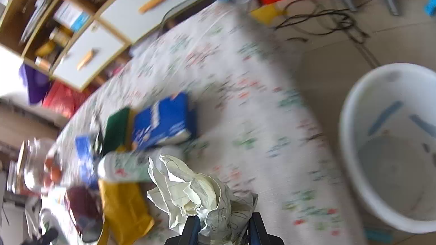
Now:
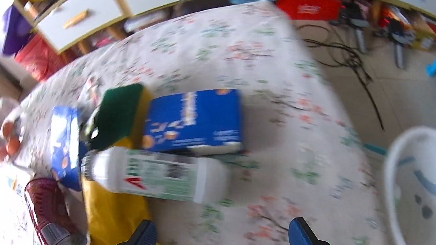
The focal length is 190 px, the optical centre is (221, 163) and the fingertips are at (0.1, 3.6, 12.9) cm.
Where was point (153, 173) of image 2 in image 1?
[130, 164]
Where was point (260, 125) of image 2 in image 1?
[208, 112]
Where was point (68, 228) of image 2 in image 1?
[96, 218]
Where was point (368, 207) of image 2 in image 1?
[310, 160]
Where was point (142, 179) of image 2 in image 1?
[124, 170]
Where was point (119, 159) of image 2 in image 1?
[110, 160]
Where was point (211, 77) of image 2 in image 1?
[177, 85]
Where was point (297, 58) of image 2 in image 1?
[239, 45]
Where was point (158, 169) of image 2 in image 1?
[133, 161]
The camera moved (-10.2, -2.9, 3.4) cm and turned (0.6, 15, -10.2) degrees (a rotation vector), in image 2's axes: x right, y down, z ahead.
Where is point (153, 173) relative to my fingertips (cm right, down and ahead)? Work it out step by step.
Match in image 1: (130, 164)
Lens distortion: too large to triangulate
Estimated depth ≈ 14.9 cm
Right of the camera ≈ -5.6 cm
Down from the camera ≈ 0.8 cm
Offset = (right, down, depth) − fingertips = (-5.6, 0.8, 14.9) − (0.1, 3.6, 12.9) = (-5.7, -2.8, 2.0) cm
Would the fingertips close on that exact spot? no
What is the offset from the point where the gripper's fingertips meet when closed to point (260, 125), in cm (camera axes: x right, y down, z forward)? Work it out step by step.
Match in image 1: (208, 112)
Lens distortion: small
Corrected for the turn = (208, 112) rotated by (-0.6, -15, 10.2) degrees = (166, 106)
Disparity in x = 166 − 260 = -94 px
Pixels from centre = 166 − 221 = -55 px
Depth = (focal length × move right − pixels from centre × move ahead) ÷ disparity = (190 × (-10.2) − (-55) × 3.4) ÷ (-94) = (-1938 − (-187)) ÷ (-94) = -1751 ÷ (-94) = 18.6 cm
Right of the camera ≈ 3.9 cm
Down from the camera ≈ -3.9 cm
Offset = (right, down, depth) − fingertips = (3.9, -3.9, 18.6) − (0.1, 3.6, 12.9) = (3.8, -7.5, 5.7) cm
Would the fingertips close on that exact spot? no
